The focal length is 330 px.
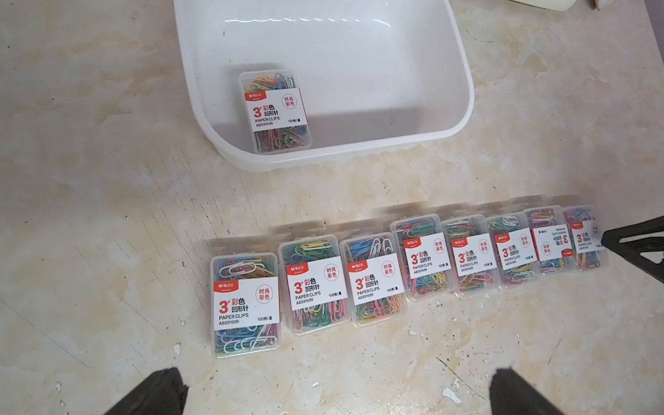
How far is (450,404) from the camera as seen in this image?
0.308m

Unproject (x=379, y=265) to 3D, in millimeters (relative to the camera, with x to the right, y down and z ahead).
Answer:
(40, 46, 283)

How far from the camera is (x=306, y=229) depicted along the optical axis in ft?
0.969

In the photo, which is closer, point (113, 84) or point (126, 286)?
point (126, 286)

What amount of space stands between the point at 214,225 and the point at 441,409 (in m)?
0.254

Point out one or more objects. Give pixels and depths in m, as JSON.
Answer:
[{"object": "white storage box", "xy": [456, 73], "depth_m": 0.313}]

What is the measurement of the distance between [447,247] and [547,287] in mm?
146

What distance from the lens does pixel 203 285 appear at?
26.1 centimetres

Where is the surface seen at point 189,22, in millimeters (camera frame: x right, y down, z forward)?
(-108, -132, 250)

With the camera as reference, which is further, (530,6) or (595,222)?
(530,6)

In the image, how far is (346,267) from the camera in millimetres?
276

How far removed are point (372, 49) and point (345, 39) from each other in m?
0.030

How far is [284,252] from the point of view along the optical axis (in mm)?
266

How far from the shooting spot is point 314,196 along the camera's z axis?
11.91 inches

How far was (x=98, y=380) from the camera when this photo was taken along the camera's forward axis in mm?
230

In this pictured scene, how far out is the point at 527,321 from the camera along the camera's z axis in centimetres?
35.0

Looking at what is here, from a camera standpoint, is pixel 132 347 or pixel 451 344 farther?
pixel 451 344

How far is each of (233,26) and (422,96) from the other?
19.9 centimetres
